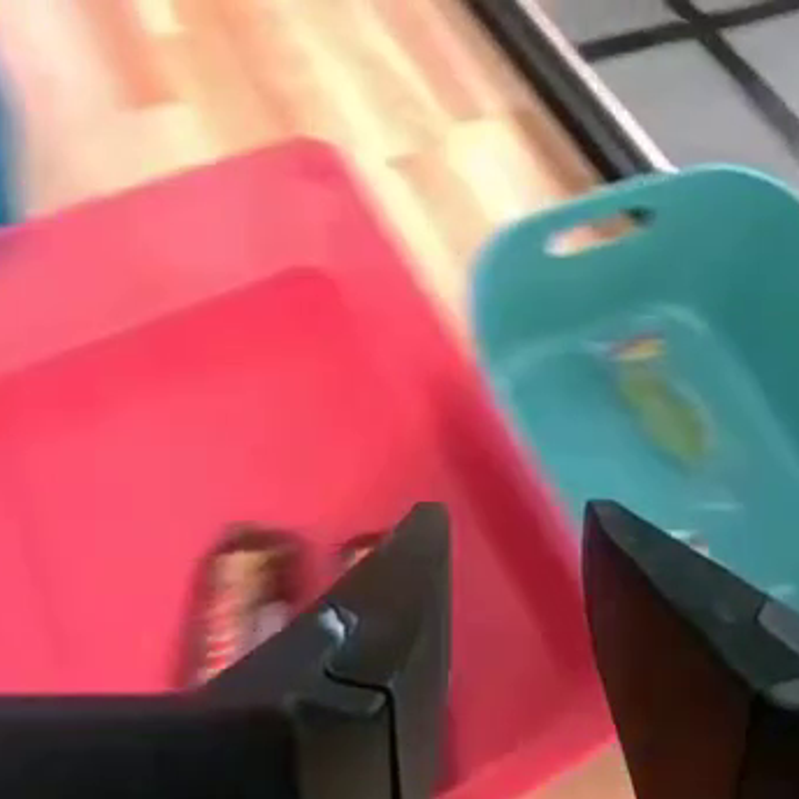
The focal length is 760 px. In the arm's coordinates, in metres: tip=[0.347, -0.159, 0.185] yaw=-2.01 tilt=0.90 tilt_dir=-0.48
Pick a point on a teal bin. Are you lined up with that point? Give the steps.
Teal bin: pixel (728, 396)
Where the gripper would land if lowered straight down: (466, 737)
Gap right in the picture ~ 0.118 m
Gap up in the picture ~ 0.143 m
Picture right, in the arm's axes = (cos(yaw), sin(yaw)) = (cos(-2.01), sin(-2.01)) = (-0.425, -0.905)
Picture up, in the arm's axes = (-sin(yaw), cos(yaw)) = (0.905, -0.425)
Move = gap right * picture right + gap up * picture up = 0.118 * (-0.425, -0.905) + 0.143 * (0.905, -0.425) = (0.079, -0.168) m
New position = tip + move = (0.347, -0.159) + (0.079, -0.168) = (0.426, -0.327) m
Length of the move = sqrt(0.079**2 + (-0.168)**2) = 0.186 m
Lined up (within 0.02 m)? 0.186 >= 0.02, so no
